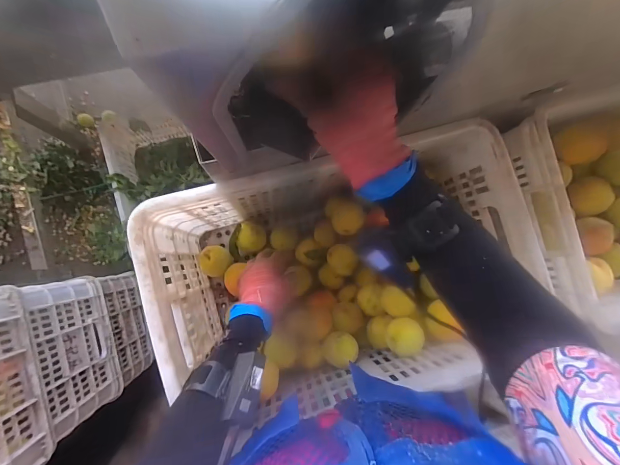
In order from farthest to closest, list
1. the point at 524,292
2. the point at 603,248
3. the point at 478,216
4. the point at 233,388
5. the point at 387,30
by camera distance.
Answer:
the point at 603,248, the point at 478,216, the point at 233,388, the point at 524,292, the point at 387,30

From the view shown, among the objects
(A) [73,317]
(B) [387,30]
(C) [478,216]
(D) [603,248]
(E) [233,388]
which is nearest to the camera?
(B) [387,30]

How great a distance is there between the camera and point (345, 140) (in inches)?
10.24

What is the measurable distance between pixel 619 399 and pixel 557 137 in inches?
23.12

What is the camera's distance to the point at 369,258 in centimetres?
28.8

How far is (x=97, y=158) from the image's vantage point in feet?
4.40

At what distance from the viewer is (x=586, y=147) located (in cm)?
55.4

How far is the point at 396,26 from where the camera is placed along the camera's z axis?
0.22 meters

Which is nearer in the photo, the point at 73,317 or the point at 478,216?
the point at 478,216

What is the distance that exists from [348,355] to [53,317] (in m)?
0.65

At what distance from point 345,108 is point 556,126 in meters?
0.59

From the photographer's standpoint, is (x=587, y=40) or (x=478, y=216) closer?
(x=478, y=216)

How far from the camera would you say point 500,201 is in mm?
459

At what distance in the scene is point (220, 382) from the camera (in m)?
0.34

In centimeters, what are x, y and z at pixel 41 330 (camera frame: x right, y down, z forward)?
(-55.5, 20.1, 62.8)

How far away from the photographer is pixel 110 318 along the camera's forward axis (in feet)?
2.80

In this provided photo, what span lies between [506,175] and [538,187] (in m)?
0.09

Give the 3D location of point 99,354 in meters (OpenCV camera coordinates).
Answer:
(-0.544, 0.316, 0.787)

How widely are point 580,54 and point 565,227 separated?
40.1 centimetres

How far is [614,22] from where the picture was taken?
54.3 cm

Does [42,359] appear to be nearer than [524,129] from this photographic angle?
No

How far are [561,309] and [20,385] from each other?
82.3 centimetres

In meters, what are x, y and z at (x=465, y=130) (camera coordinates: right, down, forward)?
(0.221, -0.145, 0.432)
